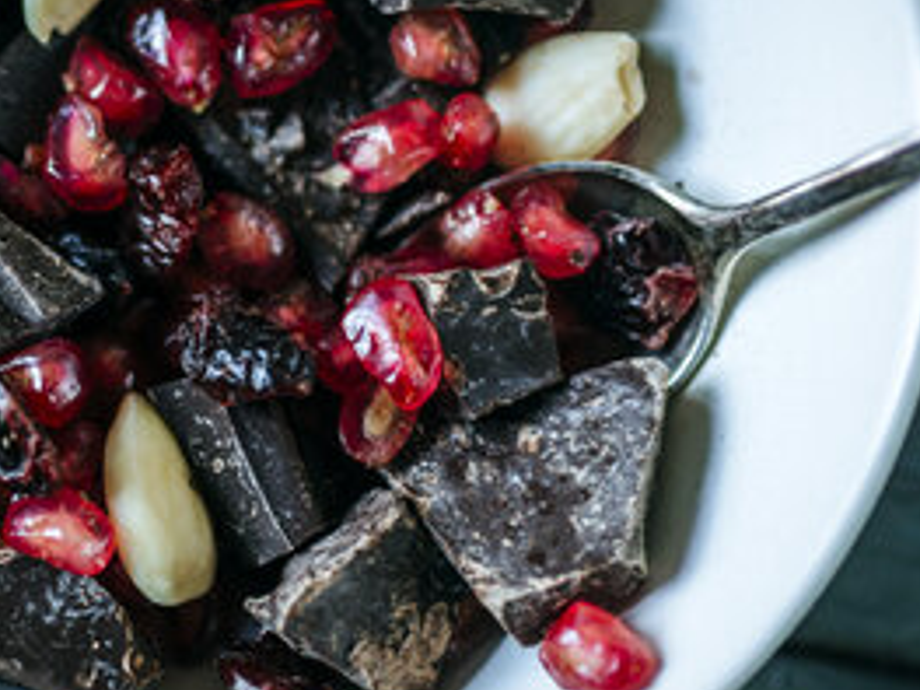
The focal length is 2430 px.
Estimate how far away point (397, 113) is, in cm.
24.7
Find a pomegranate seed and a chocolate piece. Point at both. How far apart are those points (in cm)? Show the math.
Pomegranate seed: pixel (397, 341), depth ~ 23.8 cm
Chocolate piece: pixel (543, 495), depth ~ 24.1 cm
Gap across the image ~ 2.1 cm
Depth gap = 24.1 - 23.8 = 0.3 cm
Straight-line distance = sqrt(gap across the image**2 + depth gap**2) = sqrt(2.1**2 + 0.3**2) = 2.1 cm
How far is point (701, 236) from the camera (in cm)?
24.1
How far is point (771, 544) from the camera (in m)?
0.230
